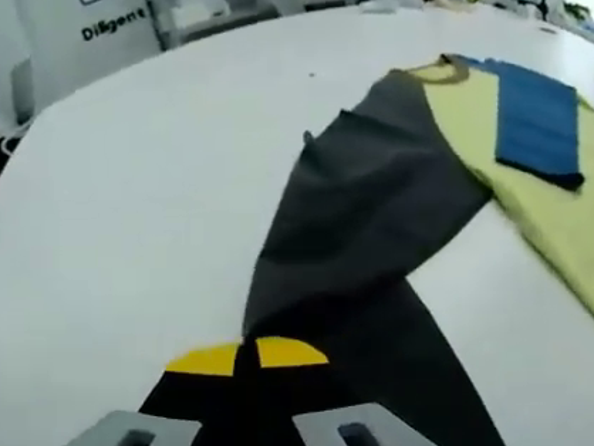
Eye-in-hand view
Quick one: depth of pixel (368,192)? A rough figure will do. 177 millimetres
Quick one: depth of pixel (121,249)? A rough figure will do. 174 millimetres
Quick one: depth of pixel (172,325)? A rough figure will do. 135 millimetres
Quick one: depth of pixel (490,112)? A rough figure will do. 245 millimetres
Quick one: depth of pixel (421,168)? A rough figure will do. 190 millimetres
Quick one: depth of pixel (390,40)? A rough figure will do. 473 millimetres
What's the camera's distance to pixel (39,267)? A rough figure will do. 166 millimetres
